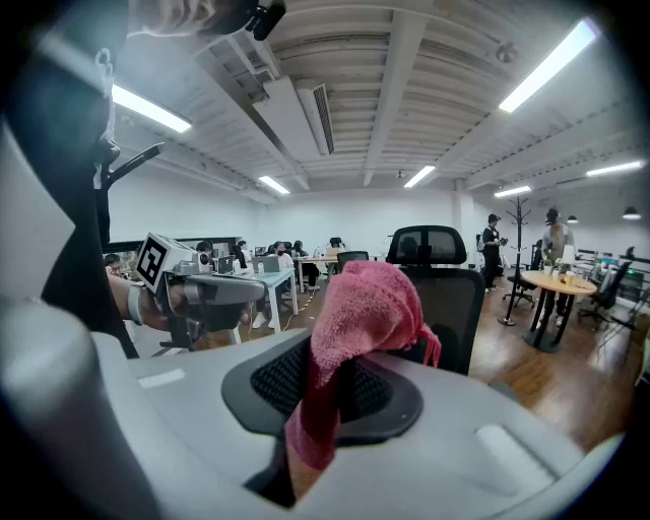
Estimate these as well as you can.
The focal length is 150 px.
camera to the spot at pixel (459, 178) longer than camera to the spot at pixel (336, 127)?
Yes.
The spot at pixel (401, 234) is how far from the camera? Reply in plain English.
Looks like 0.61 m.
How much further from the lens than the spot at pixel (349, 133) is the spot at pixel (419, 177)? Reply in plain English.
Something like 0.42 m.
